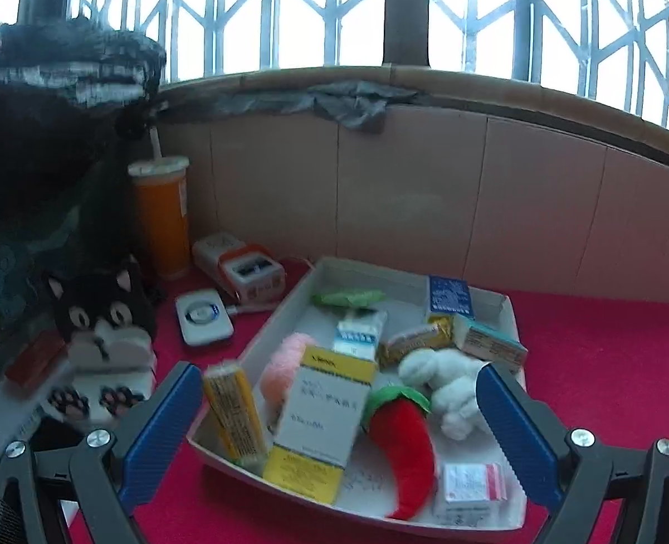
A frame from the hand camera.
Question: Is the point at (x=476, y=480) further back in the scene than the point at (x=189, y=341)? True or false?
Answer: False.

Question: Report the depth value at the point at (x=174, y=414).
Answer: Depth: 8.6 cm.

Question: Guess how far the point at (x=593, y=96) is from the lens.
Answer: It's about 48.7 cm away.

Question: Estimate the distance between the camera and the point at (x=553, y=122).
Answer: The point at (x=553, y=122) sits about 39.0 cm away.

